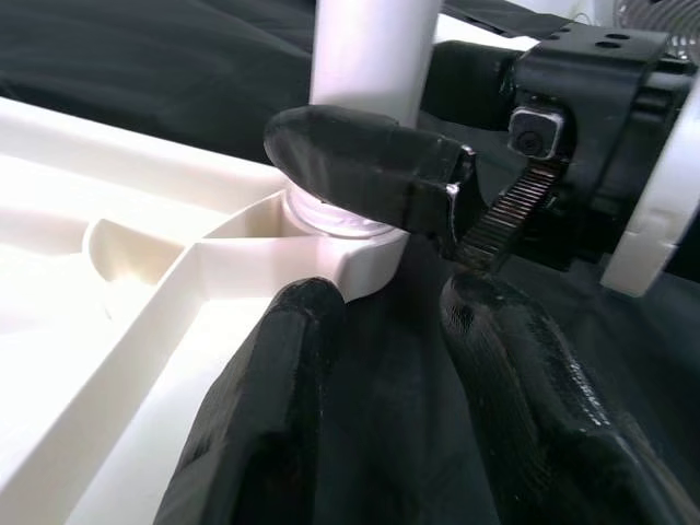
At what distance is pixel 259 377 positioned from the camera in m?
0.064

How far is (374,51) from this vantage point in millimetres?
114

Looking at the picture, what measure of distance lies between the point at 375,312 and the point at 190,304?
64 mm

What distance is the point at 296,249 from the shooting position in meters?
0.142

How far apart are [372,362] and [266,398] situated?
9.2 cm

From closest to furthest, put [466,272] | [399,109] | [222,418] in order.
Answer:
[222,418] < [466,272] < [399,109]

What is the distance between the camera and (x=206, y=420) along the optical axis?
0.062m

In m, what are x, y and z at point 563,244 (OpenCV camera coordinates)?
(0.057, -0.004, 0.122)

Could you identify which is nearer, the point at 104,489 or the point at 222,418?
the point at 222,418

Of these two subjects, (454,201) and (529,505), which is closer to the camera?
(529,505)

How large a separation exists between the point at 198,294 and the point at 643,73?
0.137 metres

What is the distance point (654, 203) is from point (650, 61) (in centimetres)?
3.3

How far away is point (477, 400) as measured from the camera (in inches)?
2.95

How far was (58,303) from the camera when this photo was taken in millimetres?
144

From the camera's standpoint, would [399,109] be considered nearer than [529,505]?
No

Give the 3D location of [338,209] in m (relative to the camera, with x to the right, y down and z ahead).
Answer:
(-0.005, -0.015, 0.134)

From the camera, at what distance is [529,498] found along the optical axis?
6.1 cm

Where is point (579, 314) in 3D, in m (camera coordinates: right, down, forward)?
(0.094, 0.023, 0.188)

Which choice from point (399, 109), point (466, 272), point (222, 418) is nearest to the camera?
point (222, 418)

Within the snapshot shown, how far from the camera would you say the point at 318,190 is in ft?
0.410

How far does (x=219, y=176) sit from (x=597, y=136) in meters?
0.128

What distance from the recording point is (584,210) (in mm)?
115

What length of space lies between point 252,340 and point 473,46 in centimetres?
12.5
